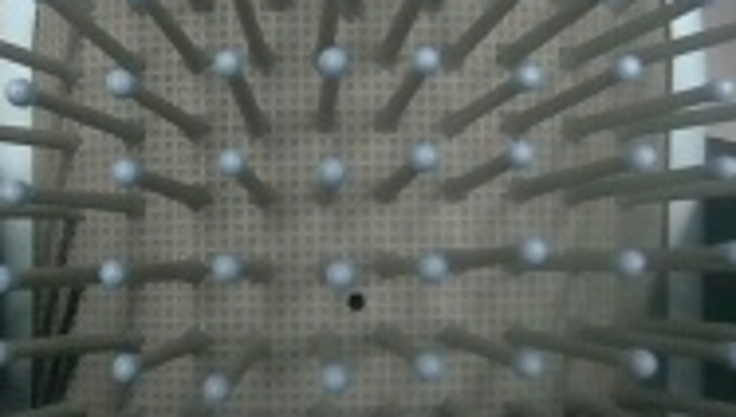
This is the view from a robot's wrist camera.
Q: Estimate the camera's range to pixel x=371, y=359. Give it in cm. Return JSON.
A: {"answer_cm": 9.0}
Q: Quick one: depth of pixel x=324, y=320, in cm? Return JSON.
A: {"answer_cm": 8.9}
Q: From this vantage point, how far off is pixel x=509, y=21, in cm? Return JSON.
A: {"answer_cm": 9.3}
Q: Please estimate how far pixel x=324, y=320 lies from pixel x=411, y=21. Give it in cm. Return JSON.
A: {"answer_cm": 3.2}
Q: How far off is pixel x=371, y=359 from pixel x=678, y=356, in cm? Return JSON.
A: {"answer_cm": 3.0}
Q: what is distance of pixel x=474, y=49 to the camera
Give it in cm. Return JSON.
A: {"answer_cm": 9.2}
